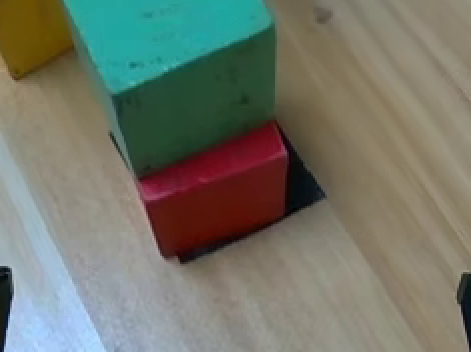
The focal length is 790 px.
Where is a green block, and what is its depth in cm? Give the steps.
Location: (173, 29)
Opposite edges: (92, 76), (261, 1)
Span in pixels = sqrt((261 - 92)^2 + (76 - 1)^2) = 185 px
True span ≈ 4.3 cm
Distance = focal length * true span / span in pixels = 790 * 4.3 / 185 = 18.4 cm
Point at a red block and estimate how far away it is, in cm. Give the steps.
Location: (217, 195)
Opposite edges: (151, 224), (287, 165)
Span in pixels = sqrt((287 - 151)^2 + (224 - 165)^2) = 148 px
True span ≈ 4.1 cm
Distance = focal length * true span / span in pixels = 790 * 4.1 / 148 = 21.9 cm
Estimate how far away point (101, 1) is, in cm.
18.9
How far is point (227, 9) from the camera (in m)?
0.184
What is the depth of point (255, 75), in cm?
19.5
